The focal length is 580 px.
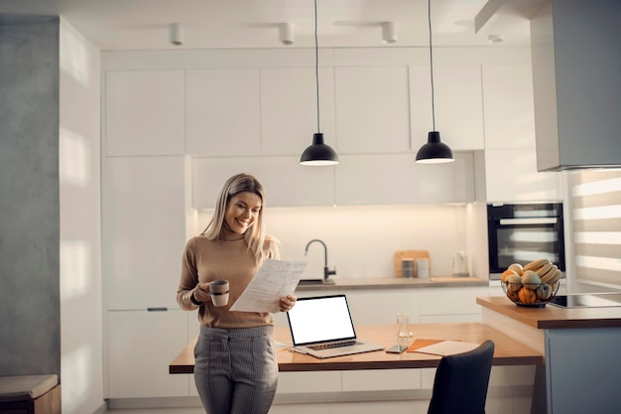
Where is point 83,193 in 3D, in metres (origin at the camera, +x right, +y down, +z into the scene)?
(-1.65, -0.10, 4.20)

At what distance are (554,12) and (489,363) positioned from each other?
1.93 metres

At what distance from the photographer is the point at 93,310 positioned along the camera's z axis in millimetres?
4359

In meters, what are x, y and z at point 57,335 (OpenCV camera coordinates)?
(-1.63, 0.82, 3.72)

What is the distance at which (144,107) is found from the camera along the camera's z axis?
4629mm

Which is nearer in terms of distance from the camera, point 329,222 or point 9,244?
point 9,244

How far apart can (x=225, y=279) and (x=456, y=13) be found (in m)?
2.62

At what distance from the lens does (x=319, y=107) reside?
15.5 ft

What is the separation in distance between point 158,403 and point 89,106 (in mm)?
2354

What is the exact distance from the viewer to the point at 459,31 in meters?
4.31

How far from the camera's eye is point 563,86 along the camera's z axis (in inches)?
119

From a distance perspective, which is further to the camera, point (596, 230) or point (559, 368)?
point (596, 230)

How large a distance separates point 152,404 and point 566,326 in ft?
10.8

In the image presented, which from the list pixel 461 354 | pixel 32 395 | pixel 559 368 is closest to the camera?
pixel 461 354

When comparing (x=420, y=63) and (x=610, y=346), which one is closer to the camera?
(x=610, y=346)

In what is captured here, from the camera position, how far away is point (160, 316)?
4527 millimetres

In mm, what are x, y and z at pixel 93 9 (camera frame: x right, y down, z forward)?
(-1395, -1271, 3723)

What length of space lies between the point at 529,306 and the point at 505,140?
2.18 metres

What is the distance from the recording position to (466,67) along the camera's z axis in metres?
4.74

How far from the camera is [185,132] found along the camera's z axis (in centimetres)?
464

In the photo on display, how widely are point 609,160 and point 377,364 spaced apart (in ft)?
5.49

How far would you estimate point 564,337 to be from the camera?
252 cm

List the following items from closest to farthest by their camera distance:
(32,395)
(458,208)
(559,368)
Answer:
(559,368), (32,395), (458,208)
